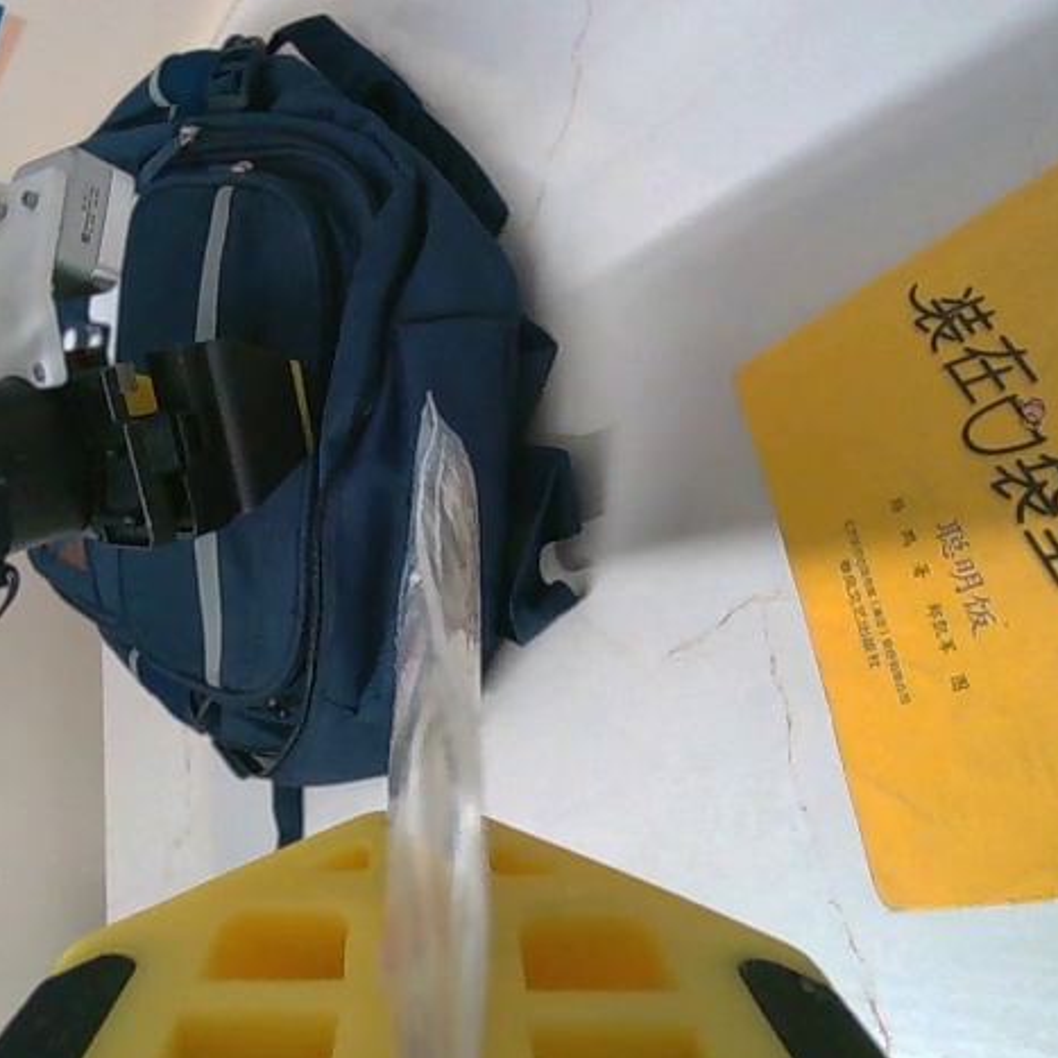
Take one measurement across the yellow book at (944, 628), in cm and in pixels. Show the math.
True size ≈ 14.8 cm
Endpoints: (944, 241), (944, 905)
Size in the image = 905 - 241 = 664 px
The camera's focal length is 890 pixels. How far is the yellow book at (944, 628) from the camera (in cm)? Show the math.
Depth = focal length * true size / size in the image = 890 * 14.8 / 664 = 19.8 cm
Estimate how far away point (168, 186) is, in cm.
36.3
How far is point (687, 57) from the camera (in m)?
0.285
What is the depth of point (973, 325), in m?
0.198
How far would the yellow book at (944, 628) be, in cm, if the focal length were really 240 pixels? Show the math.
Depth = focal length * true size / size in the image = 240 * 14.8 / 664 = 5.3 cm
